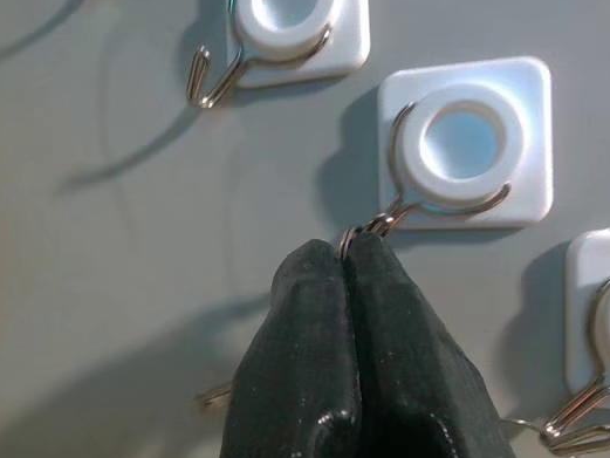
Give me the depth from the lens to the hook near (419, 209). From the lens, the hook near (419, 209) is about 11.9 cm away.
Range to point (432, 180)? The z-distance from the camera to point (432, 180) is 11.5 cm.
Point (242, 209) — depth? Along the camera's viewing axis, point (242, 209) is 13.3 cm out.
